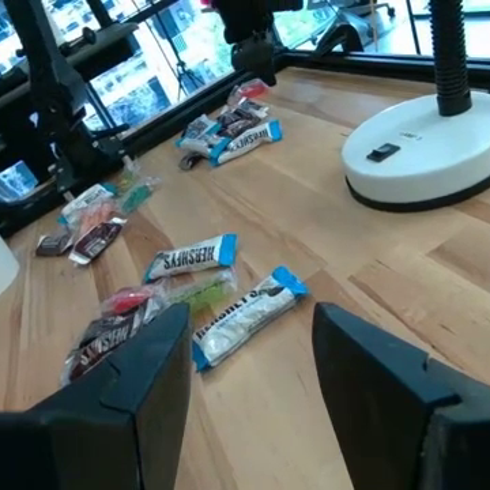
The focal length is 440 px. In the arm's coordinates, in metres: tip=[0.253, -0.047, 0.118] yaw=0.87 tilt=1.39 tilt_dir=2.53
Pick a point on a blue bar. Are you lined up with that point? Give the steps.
Blue bar: at (247, 316)
Where the gripper would land if it went straight down: below the image
Gap right in the image ~ -0.043 m
Gap up in the image ~ 0.143 m
Image right, in the arm's axes = (cos(yaw), sin(yaw)) = (cos(0.87), sin(0.87)) = (0.645, 0.764)
Image up, in the arm's axes = (-sin(yaw), cos(yaw)) = (-0.764, 0.645)
Move = gap right * image right + gap up * image up = -0.043 * (0.645, 0.764) + 0.143 * (-0.764, 0.645) = (-0.137, 0.059) m
Goal = tip + move = (0.253, -0.047) + (-0.137, 0.059) = (0.116, 0.012) m
Distance to move = sqrt((-0.137)**2 + 0.059**2) = 0.149 m
Lined up (within 0.02 m)? 0.149 >= 0.02, so no
